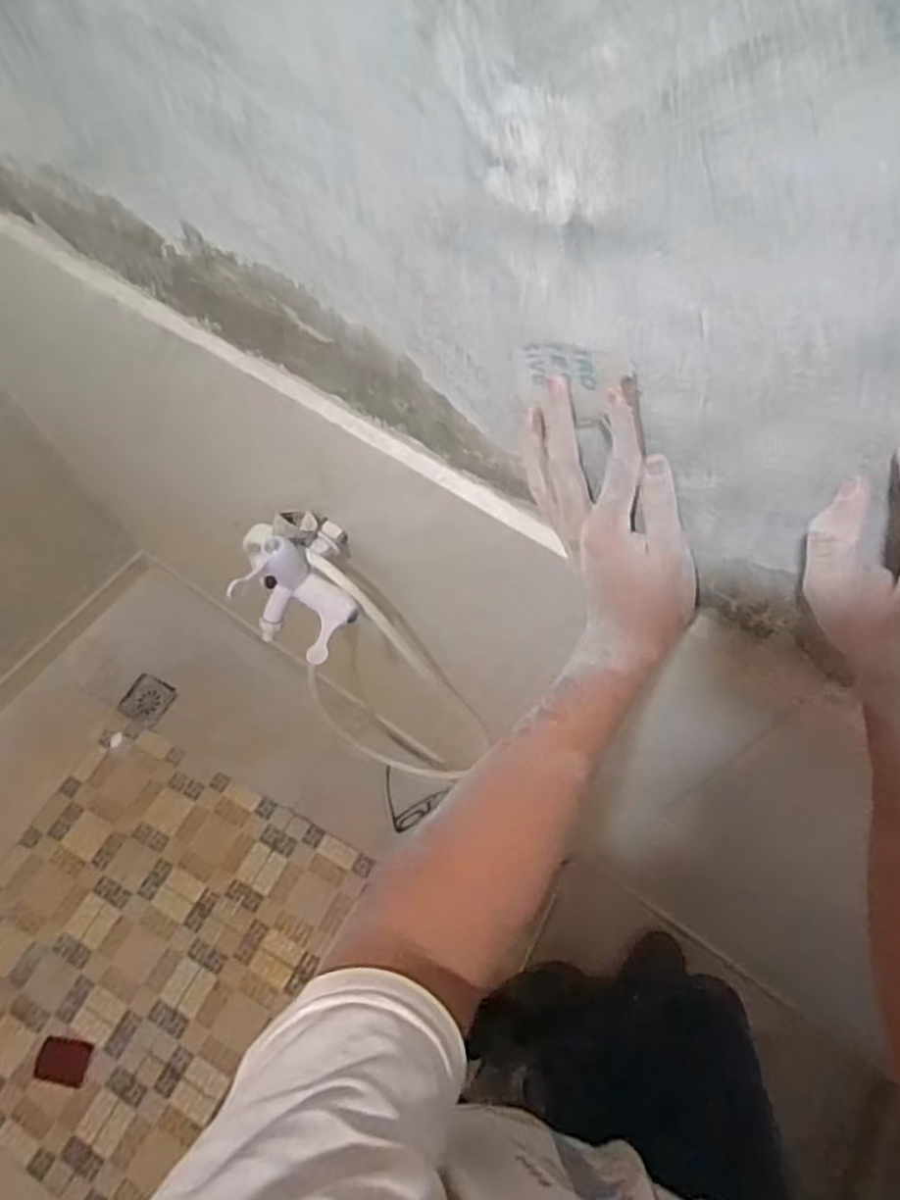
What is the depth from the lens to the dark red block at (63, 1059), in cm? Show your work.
Edges: (37, 1054), (88, 1067)
Real size across the line of sight ≈ 10.2 cm
Apparent size = √((88 − 37)² + (1067 − 1054)²) = 53 px
Focal length ≈ 720 px
Distance = focal length × real size ÷ apparent size = 720 × 10.2 ÷ 53 = 138.6 cm
